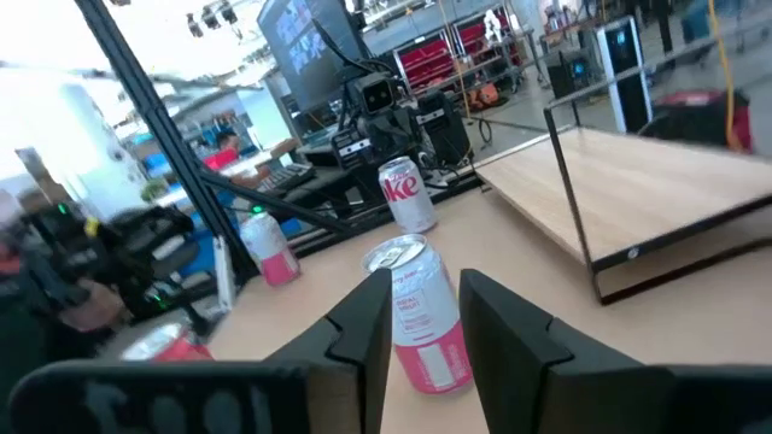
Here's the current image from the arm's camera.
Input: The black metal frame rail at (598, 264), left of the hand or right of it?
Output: Pretty sure it's right.
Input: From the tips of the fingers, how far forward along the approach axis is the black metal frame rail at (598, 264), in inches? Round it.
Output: 8 inches from the fingertips.
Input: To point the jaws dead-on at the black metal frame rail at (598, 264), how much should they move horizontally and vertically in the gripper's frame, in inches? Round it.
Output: Go 6 inches to the right and 4 inches down.
